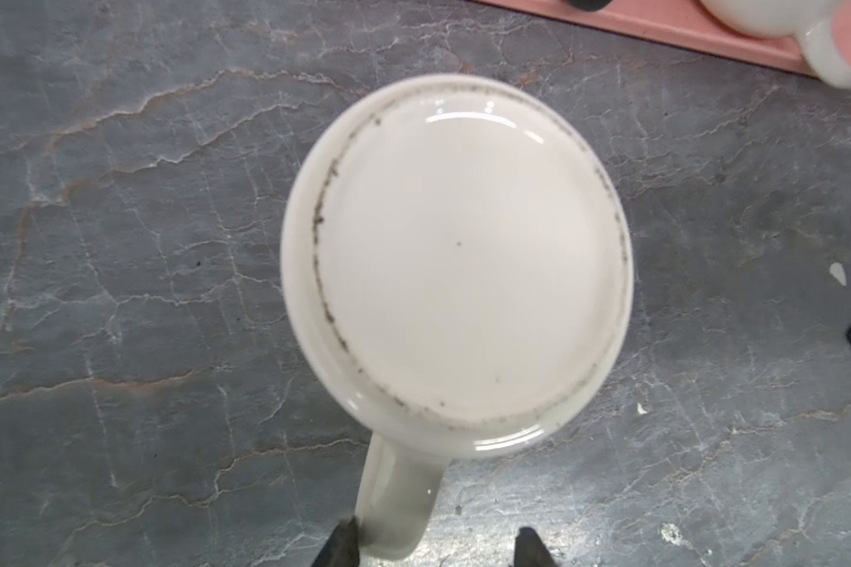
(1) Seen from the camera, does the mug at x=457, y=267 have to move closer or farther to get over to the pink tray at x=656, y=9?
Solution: farther
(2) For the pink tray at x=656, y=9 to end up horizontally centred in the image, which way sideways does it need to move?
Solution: left
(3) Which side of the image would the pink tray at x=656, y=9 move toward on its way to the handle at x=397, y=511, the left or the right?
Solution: left
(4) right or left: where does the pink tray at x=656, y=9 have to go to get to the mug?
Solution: left
